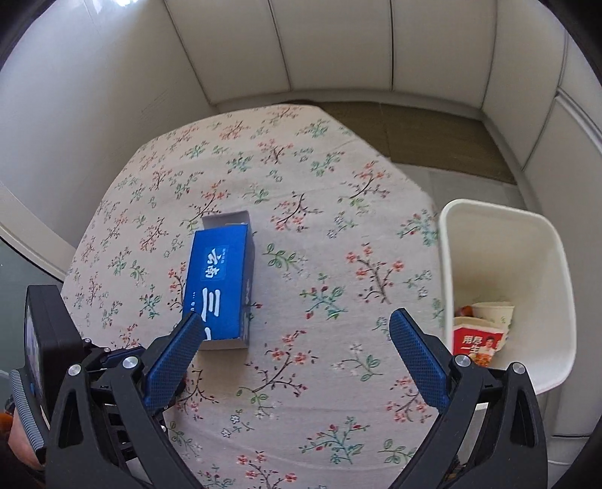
Can you tell how far pixel [340, 230] is from the camera?
(1) 419 millimeters
(2) 232 millimeters
2
Can you tell how far pixel [263, 72] is from the camera?
(1) 1504 millimeters
(2) 731 millimeters
2
Can you tell how far pixel [112, 145] is from the camera?
(1) 824 millimeters
(2) 486 millimeters
(3) 169 millimeters
(4) 287 millimeters
2
Can you tell how far pixel [372, 122] is from the camera?
(1) 730 millimeters
(2) 471 millimeters
1
Can you tell how far pixel [379, 99] is from the camera?
(1) 260 millimeters
(2) 151 millimeters
(3) 446 millimeters
(4) 766 millimeters
4
Can you tell how far pixel [289, 174] is from the camera?
(1) 160 millimeters
(2) 510 millimeters
(3) 285 millimeters
(4) 910 millimeters
3
